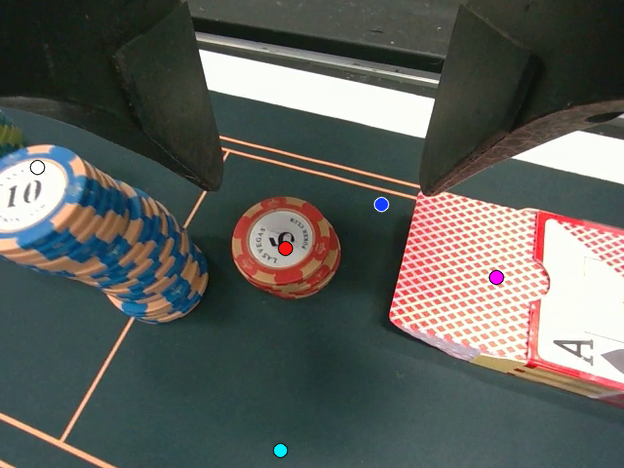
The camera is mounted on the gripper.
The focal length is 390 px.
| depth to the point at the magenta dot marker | 14.8 cm |
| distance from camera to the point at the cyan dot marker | 14.0 cm |
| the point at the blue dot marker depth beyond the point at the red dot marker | 3.6 cm |
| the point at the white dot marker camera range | 12.3 cm |
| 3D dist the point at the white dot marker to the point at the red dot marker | 8.8 cm |
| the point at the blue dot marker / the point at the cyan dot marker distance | 11.6 cm |
